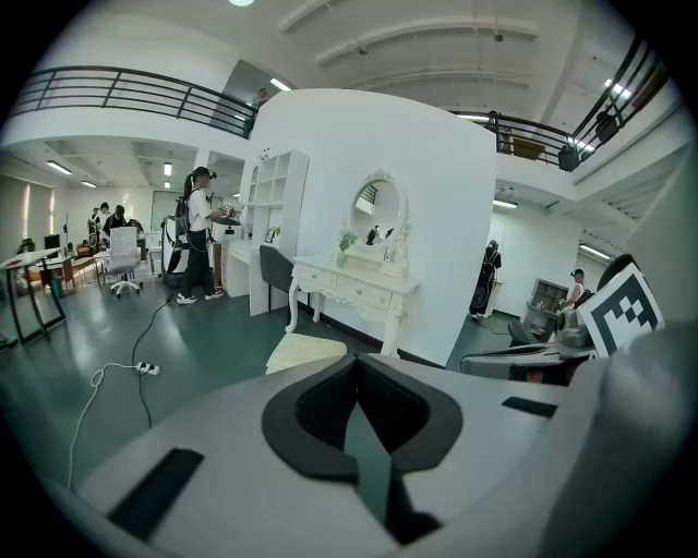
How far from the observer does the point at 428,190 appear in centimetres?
115.6

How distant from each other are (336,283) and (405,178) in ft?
3.423

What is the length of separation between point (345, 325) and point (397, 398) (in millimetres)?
1706

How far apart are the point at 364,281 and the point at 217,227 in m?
2.739

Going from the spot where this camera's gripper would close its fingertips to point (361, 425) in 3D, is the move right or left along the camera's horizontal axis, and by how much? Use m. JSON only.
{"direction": "right", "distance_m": 0.063}

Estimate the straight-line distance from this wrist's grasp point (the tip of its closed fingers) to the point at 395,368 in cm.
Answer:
3.5

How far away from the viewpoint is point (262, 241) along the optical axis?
7.673 ft

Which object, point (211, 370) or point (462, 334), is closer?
point (211, 370)

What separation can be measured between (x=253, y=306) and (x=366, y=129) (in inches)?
89.09

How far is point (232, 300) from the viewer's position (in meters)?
1.940

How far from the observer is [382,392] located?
0.074 meters

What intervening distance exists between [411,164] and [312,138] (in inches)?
55.13

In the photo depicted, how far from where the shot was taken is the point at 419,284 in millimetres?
1278

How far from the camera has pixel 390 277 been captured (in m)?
1.194

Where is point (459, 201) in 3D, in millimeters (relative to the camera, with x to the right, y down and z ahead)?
(822, -553, 1047)

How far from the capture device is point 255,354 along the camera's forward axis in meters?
1.188

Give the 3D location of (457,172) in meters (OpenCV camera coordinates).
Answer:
(0.823, -0.783, 1.017)

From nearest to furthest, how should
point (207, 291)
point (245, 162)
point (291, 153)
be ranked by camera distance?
point (291, 153)
point (207, 291)
point (245, 162)

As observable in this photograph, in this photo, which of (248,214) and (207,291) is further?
(248,214)

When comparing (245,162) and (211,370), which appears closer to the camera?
(211,370)

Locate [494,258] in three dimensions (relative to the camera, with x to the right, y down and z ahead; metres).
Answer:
(2.336, -0.254, 2.167)

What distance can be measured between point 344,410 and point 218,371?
1.430 metres

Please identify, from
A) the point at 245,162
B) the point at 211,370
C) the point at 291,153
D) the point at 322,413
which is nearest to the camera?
the point at 322,413

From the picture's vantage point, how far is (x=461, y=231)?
1074mm

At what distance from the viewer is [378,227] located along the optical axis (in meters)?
1.428

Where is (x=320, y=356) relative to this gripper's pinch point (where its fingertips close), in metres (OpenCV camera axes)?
(-0.159, 0.363, 0.664)

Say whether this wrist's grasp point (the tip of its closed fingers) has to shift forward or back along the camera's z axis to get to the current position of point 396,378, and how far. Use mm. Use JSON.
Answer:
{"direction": "back", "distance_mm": 41}
